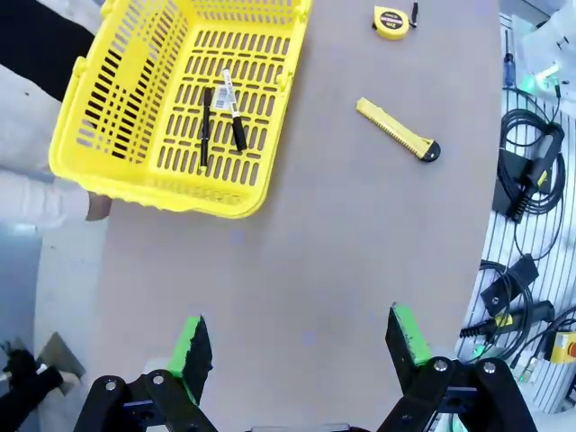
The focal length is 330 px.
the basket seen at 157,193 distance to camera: 28.6 cm
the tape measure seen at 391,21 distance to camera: 44.7 cm
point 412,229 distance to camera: 45.4 cm
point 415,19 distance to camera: 45.8 cm
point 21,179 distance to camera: 41.4 cm
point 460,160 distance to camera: 45.1 cm
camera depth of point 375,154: 46.2 cm
